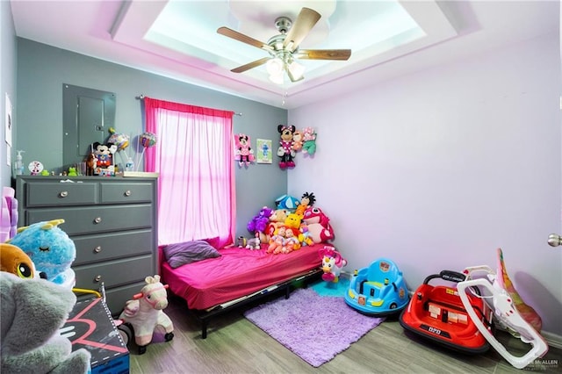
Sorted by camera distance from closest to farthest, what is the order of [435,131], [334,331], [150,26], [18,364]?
[18,364]
[150,26]
[334,331]
[435,131]

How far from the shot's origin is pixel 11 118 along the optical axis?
1756 millimetres

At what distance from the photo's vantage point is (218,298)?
232 centimetres

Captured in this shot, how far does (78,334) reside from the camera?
1.11 metres

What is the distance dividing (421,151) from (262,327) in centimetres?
242

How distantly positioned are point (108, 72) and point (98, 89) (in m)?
0.20

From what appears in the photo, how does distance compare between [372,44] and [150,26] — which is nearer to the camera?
[150,26]

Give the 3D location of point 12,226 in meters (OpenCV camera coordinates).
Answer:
(-1.37, 0.20, 1.33)

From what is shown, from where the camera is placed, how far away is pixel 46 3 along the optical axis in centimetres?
175

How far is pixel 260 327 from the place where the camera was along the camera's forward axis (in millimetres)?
2371

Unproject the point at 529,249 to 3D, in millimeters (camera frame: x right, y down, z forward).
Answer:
(2130, 537, 2225)

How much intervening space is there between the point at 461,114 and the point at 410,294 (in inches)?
77.6

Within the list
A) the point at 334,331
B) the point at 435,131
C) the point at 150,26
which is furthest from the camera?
the point at 435,131

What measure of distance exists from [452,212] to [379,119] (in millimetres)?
1310

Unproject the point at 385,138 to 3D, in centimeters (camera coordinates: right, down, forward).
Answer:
(125, -59, 312)

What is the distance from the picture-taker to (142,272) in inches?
94.0

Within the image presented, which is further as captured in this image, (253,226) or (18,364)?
(253,226)

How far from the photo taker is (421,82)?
2.81 metres

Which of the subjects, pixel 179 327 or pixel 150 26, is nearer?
pixel 150 26

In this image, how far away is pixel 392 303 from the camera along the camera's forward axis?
2584 millimetres

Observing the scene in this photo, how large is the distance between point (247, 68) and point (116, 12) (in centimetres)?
99

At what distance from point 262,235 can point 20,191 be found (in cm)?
249

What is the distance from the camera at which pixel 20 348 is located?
0.54m
